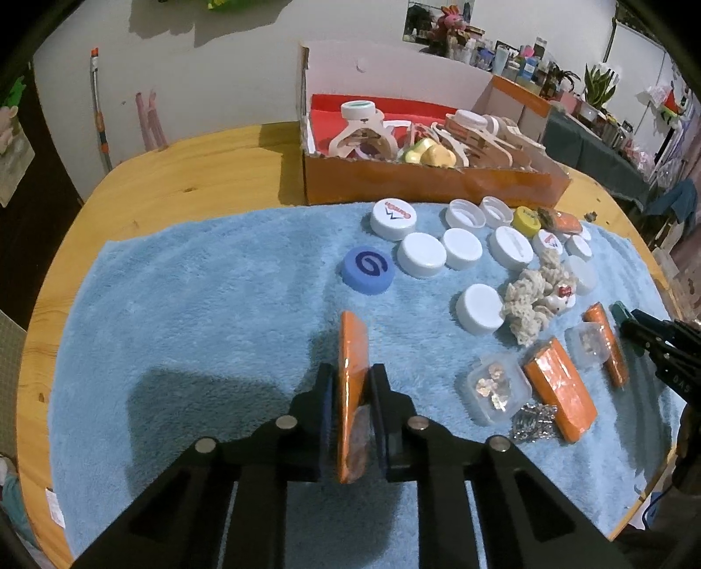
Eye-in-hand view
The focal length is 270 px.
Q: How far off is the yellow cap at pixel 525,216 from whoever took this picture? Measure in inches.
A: 7.8 in.
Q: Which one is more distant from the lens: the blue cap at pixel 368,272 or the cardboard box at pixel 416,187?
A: The cardboard box.
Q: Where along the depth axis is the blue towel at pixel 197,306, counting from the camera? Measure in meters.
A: 0.144 m.
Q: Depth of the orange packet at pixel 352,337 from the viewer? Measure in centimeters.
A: 11.4 cm.
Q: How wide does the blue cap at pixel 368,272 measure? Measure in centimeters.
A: 3.1 cm.
